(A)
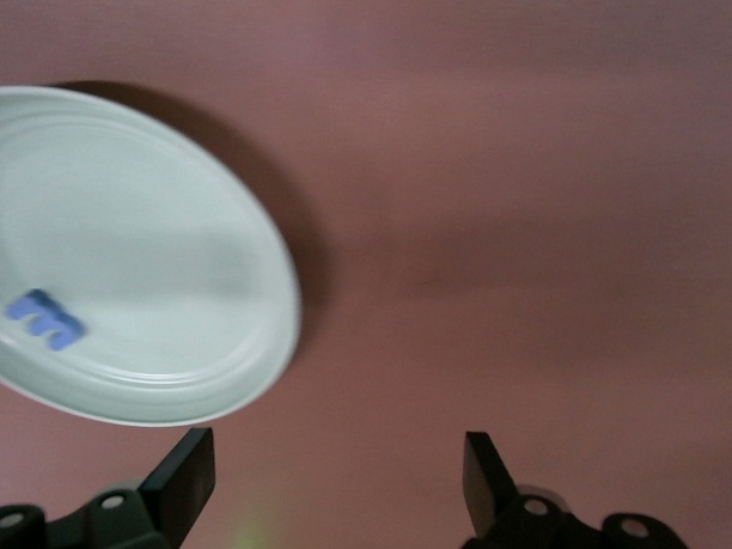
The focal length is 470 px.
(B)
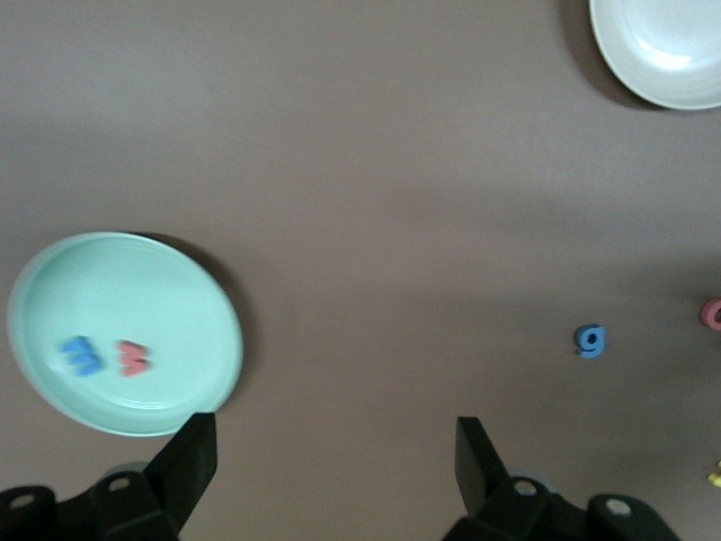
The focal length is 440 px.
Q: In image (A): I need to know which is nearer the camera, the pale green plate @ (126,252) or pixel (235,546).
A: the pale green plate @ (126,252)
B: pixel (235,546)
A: A
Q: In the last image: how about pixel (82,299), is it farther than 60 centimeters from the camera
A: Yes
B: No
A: B
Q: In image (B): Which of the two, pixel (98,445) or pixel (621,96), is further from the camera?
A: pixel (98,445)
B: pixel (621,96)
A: A
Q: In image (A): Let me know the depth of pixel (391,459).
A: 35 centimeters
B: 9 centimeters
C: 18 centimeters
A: A
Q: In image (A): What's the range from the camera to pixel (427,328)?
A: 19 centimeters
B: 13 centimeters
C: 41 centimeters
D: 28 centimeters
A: D
